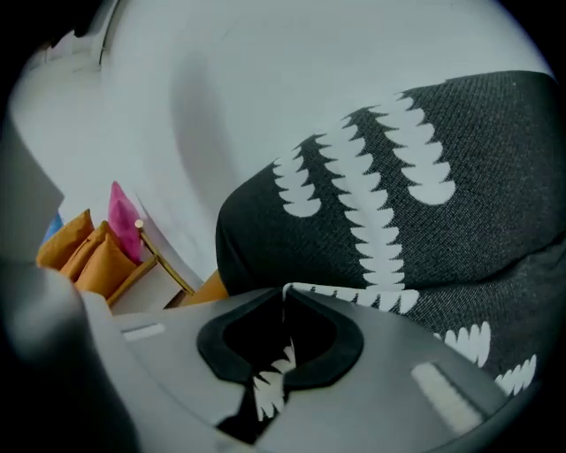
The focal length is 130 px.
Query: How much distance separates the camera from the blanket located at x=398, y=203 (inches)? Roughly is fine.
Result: about 4 inches
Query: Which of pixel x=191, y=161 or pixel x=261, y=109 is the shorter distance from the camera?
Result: pixel x=261, y=109
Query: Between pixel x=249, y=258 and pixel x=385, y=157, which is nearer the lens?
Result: pixel x=385, y=157
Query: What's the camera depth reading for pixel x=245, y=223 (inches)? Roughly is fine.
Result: about 8 inches
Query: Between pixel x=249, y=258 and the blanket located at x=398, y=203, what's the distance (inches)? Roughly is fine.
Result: about 9 inches
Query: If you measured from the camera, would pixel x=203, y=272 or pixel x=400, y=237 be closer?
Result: pixel x=400, y=237
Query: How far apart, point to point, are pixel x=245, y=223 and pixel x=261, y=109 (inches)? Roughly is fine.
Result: about 7 inches
